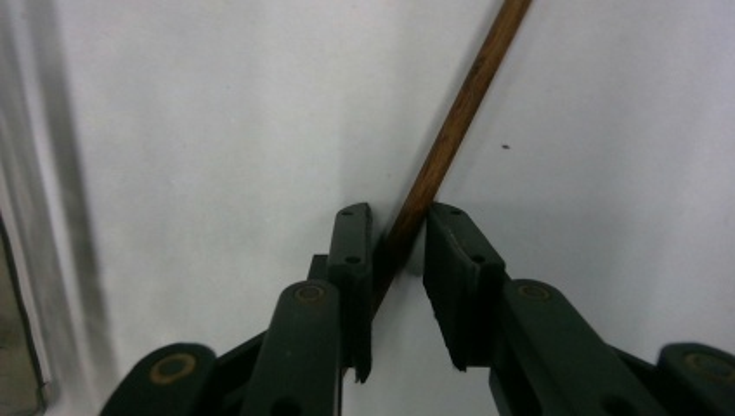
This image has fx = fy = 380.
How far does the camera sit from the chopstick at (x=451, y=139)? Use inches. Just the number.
3.9
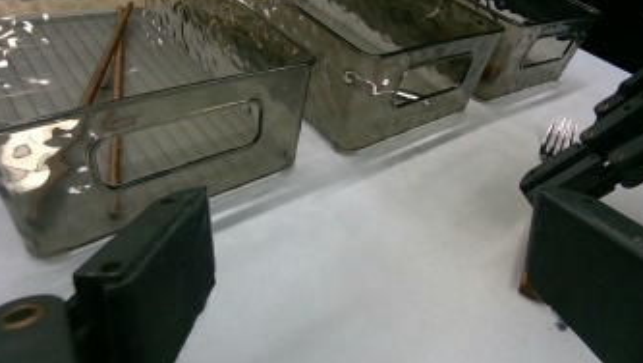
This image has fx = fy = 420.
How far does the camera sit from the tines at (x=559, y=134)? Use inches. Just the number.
14.2
